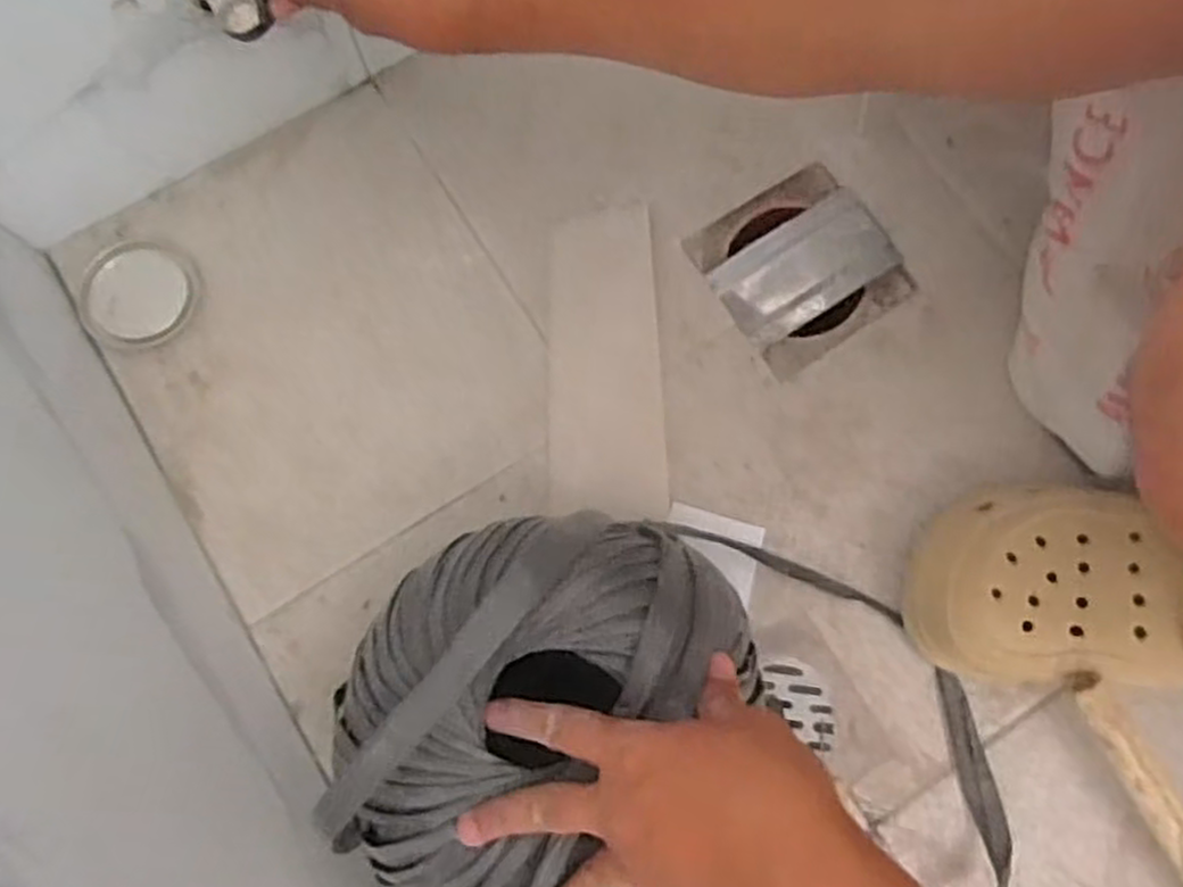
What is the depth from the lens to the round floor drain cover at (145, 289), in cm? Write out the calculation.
Edges: (79, 295), (196, 295)
Physical size across the view ~ 7.8 cm
Size in pixels = 196 - 79 = 117 px
Focal length ~ 850 px
Distance from the camera = focal length * physical size / size in pixels = 850 * 7.8 / 117 = 56.7 cm
